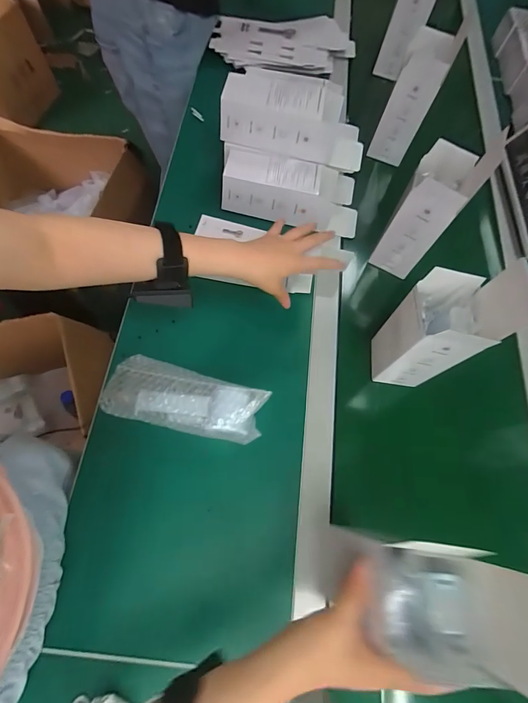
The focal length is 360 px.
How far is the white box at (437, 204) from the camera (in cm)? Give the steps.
Endpoints: (506, 128), (386, 271)
Physical size ≈ 29.4 cm
Size in pixels = √((506 − 386)² + (271 − 128)²) = 187 px
Depth = focal length × physical size ÷ size in pixels = 360 × 29.4 ÷ 187 = 56.6 cm
